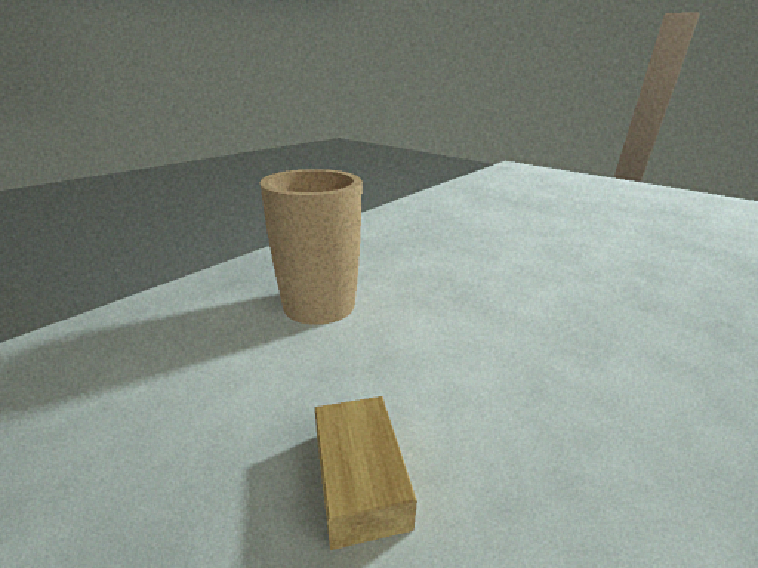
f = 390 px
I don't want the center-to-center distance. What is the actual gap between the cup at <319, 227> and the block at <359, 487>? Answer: about 8.5 cm
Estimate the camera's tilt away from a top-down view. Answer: about 61°
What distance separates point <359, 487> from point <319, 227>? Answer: about 13.3 cm
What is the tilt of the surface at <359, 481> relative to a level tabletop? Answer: about 0°
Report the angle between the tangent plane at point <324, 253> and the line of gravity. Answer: about 3°
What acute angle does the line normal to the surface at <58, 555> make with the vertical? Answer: about 0°
